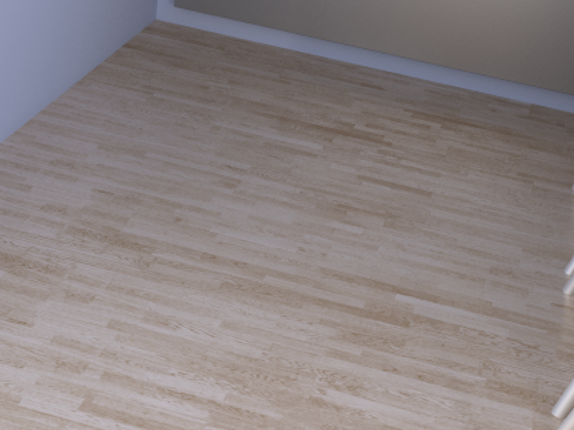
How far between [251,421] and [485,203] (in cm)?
114

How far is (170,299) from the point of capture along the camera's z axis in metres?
2.51

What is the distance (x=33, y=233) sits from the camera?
2.66 meters

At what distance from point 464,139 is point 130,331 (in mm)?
1404

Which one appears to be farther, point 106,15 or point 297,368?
point 106,15

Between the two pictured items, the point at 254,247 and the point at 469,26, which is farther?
the point at 469,26

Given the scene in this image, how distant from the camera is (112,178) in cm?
294

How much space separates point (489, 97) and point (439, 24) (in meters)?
0.29

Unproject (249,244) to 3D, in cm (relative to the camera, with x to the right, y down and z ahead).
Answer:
(-8, 6, 275)

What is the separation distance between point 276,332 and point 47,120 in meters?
1.05

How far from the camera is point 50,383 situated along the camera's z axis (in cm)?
221

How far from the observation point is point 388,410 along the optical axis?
7.48 ft

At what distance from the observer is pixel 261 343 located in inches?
95.0

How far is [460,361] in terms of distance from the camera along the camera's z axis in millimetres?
2453

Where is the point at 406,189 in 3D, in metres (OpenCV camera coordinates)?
(0.30, -0.07, 3.12)

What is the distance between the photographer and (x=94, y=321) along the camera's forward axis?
2.40 meters

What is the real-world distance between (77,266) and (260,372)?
0.49m

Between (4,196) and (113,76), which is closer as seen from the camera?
(4,196)

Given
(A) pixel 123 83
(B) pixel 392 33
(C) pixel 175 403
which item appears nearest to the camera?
(C) pixel 175 403

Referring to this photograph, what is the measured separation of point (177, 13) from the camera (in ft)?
13.0

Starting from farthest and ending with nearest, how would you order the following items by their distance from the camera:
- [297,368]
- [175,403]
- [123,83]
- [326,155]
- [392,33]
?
[392,33], [123,83], [326,155], [297,368], [175,403]

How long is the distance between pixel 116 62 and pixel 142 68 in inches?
3.2

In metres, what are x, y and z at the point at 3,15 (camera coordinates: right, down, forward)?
(-0.66, -0.47, 2.85)
